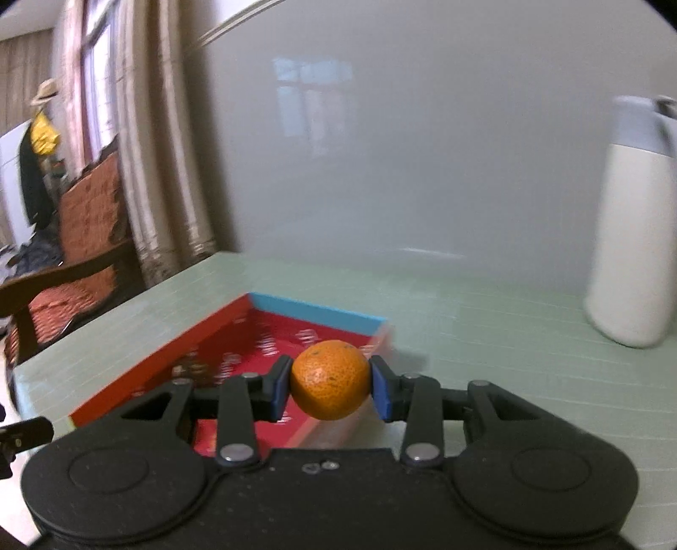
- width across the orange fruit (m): 0.029
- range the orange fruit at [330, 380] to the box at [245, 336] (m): 0.248
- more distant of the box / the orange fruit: box
